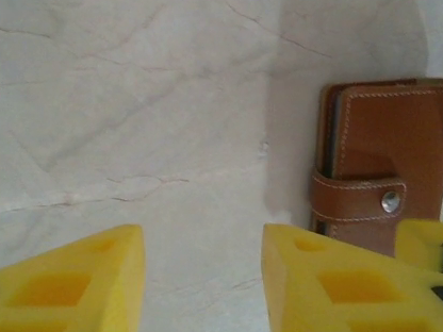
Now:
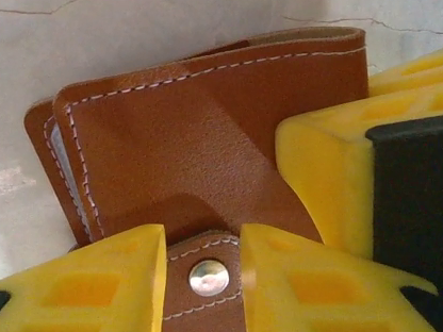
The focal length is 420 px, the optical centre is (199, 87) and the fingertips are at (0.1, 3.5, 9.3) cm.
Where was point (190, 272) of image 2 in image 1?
[383, 195]
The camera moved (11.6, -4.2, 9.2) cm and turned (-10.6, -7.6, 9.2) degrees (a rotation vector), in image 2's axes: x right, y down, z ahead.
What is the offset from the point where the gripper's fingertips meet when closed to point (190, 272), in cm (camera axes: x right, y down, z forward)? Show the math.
In image 1: (383, 195)
Lens distortion: small
Corrected for the turn = (383, 195) rotated by (10.6, 7.6, -9.2) degrees = (458, 84)
Disparity in x = 458 − 190 = 268 px
Pixels from centre = 458 − 199 = 259 px
Depth = (focal length × move right − pixels from centre × move ahead) ÷ disparity = (420 × 11.6 − 259 × 9.2) ÷ 268 = (4872 − 2382.8) ÷ 268 = 2489.2 ÷ 268 = 9.3 cm
Right of the camera = (x − centre x) × depth ÷ focal length = (190 − 199) × 9.3 ÷ 420 = -0.2 cm
Down from the camera = (y − centre y) × depth ÷ focal length = (272 − 87) × 9.3 ÷ 420 = 4.1 cm
Offset = (right, down, depth) − fingertips = (-0.2, 4.1, 9.3) − (0.1, 3.5, 9.3) = (-0.3, 0.6, 0.0) cm
Would closing now pinch that exact spot? yes
